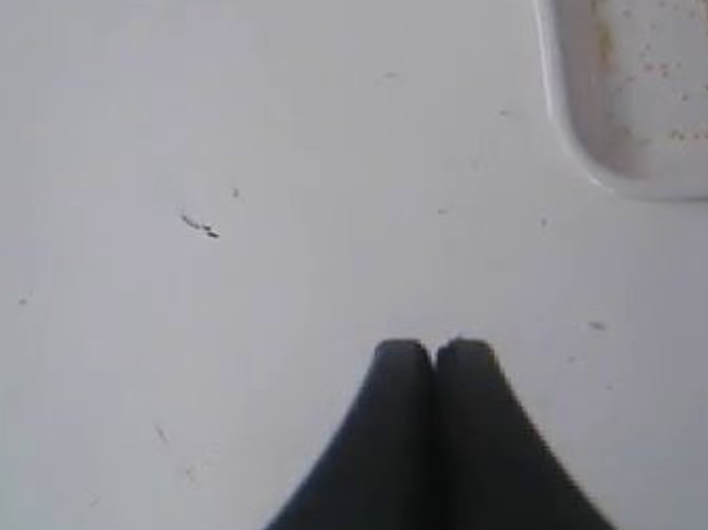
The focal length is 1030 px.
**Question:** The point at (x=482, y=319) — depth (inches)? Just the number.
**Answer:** 13.4

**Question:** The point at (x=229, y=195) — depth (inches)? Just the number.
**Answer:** 13.9

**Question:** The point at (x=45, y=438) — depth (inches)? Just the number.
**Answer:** 14.3

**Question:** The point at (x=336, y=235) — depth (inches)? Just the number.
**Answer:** 13.7

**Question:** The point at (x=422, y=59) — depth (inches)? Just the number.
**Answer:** 13.5

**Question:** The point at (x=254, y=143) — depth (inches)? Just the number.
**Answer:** 13.8

